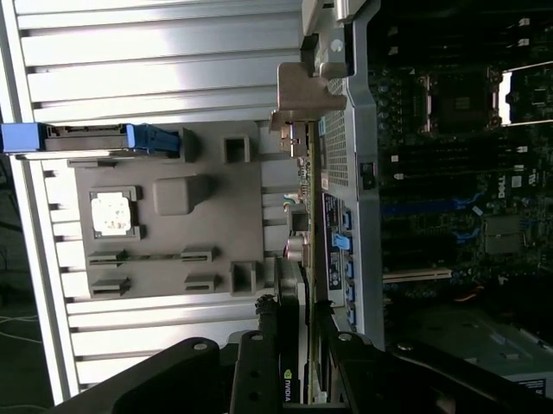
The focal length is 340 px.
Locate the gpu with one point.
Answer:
[300,216]

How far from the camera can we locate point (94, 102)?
0.399m

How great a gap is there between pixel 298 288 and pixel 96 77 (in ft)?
1.261

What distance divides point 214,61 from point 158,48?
0.066m

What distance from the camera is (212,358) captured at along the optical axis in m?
0.096

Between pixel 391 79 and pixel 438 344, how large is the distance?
28.7 cm

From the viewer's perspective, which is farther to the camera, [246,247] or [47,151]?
[246,247]

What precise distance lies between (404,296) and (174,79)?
38.0 centimetres

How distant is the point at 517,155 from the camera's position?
397mm

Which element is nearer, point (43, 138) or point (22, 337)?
point (43, 138)

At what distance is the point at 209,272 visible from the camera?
42.5cm

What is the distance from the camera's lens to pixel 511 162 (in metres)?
0.397

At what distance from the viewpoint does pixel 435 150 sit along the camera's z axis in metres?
0.393

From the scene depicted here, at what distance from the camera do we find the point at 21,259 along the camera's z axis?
4.276ft

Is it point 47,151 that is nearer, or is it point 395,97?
point 47,151

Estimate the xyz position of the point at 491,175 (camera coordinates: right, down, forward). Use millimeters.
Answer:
(256, -43, 400)

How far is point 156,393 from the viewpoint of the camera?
0.084 meters

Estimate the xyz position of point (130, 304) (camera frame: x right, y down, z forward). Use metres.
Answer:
(-0.185, 0.119, 0.434)
